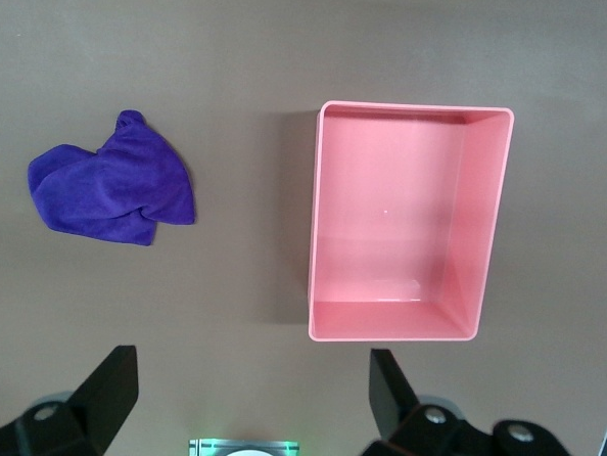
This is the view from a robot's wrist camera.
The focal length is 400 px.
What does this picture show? A crumpled purple cloth and an empty pink rectangular bin lie on a plain grey surface, with black gripper parts visible along the bottom edge.
Along the approach direction, how far must the gripper still advance to reach the empty pink bin seen at (314, 232) in cm? Round it. 35cm
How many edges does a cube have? Twelve
Would you need to slide right to line up with the empty pink bin seen at (314, 232)? Yes
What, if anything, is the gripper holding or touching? Nothing
